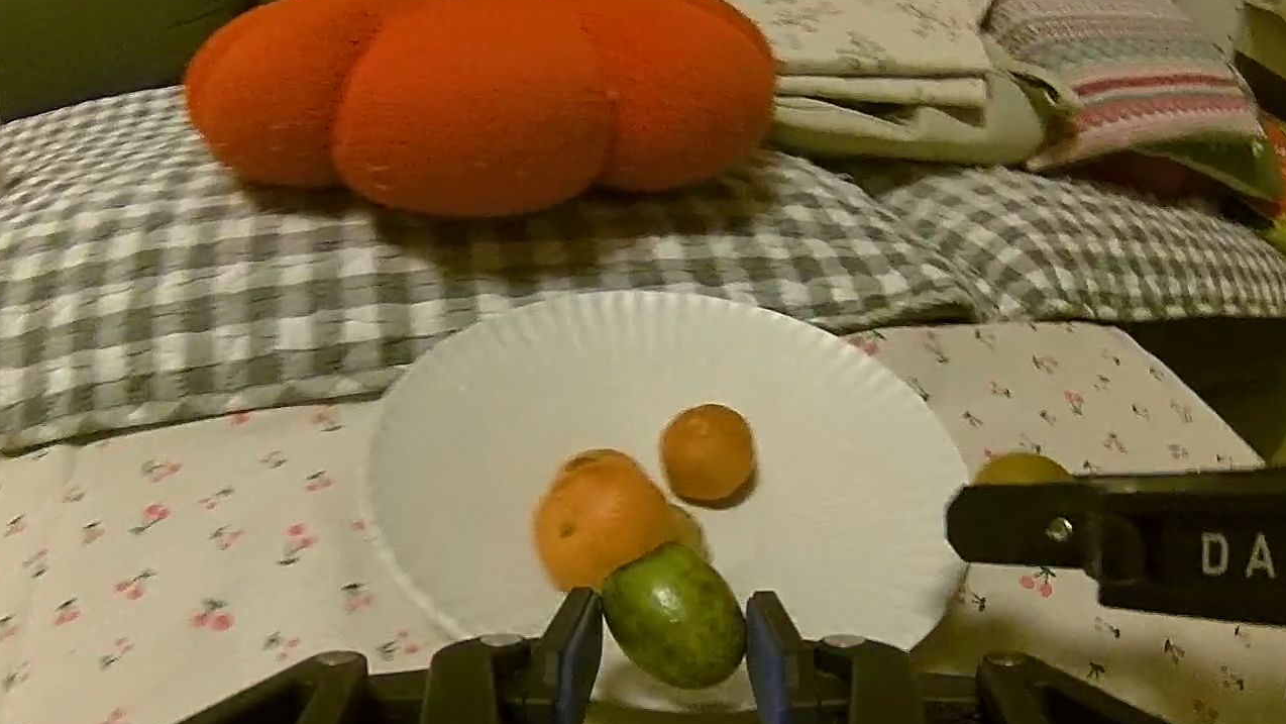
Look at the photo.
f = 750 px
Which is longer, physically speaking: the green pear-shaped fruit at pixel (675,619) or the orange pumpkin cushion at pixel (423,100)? orange pumpkin cushion
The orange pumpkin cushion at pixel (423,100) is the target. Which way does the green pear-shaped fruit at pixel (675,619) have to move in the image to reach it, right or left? left
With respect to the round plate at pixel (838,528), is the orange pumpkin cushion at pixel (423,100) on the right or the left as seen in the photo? left
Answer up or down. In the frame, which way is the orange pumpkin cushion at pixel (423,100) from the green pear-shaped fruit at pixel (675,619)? up
